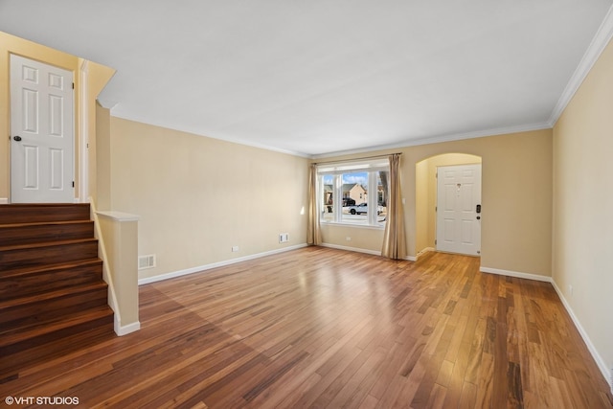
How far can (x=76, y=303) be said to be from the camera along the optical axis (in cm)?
244

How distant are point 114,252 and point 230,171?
9.00 ft

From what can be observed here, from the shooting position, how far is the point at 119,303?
2416mm

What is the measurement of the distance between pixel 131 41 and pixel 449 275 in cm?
520

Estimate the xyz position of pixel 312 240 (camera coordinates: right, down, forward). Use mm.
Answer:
(172, 1005, 6891)

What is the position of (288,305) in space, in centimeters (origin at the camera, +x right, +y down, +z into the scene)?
(-22, 125, 309)

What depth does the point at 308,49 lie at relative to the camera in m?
2.07

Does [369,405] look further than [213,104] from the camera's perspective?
No

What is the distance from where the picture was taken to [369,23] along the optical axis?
1.76 metres

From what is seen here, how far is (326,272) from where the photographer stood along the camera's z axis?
176 inches

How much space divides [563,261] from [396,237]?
102 inches

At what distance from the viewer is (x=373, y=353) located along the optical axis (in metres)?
2.12

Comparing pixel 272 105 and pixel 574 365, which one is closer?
pixel 574 365

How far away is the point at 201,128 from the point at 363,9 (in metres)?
3.55

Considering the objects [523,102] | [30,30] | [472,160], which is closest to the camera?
[30,30]

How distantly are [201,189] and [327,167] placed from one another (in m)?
3.31

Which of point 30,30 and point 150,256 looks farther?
point 150,256

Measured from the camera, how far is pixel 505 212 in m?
4.30

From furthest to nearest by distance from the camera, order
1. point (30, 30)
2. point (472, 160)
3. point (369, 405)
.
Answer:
point (472, 160), point (30, 30), point (369, 405)

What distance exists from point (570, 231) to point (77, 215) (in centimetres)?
594

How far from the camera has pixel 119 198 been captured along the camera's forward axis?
3576 millimetres

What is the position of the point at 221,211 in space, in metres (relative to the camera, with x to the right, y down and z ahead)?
(-1.64, 0.13, 4.82)

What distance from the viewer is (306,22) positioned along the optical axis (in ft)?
5.76
